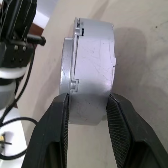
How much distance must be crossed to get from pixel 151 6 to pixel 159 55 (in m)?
0.058

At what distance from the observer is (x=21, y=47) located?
149 mm

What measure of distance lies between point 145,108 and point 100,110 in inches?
1.61

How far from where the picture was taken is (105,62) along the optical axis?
9.0cm

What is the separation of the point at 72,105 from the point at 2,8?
0.368ft

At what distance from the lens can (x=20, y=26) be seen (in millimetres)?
135

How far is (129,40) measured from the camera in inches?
5.97

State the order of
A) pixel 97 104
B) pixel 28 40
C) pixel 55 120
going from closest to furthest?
pixel 55 120, pixel 97 104, pixel 28 40

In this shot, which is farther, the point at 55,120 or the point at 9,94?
the point at 9,94

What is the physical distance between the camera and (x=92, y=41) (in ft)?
0.307

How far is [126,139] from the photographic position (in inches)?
2.52

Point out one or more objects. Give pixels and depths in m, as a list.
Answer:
- lid (68, 81): 0.092 m

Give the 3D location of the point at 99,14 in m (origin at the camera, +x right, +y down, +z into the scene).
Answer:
(0.024, -0.110, 0.226)

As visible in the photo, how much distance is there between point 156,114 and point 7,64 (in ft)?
0.499

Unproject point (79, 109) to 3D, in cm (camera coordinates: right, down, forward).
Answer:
(-0.3, 1.7, 9.5)

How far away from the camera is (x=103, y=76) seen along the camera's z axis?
90 millimetres

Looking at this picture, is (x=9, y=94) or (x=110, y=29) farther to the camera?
(x=9, y=94)

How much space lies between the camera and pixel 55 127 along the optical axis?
0.063 metres
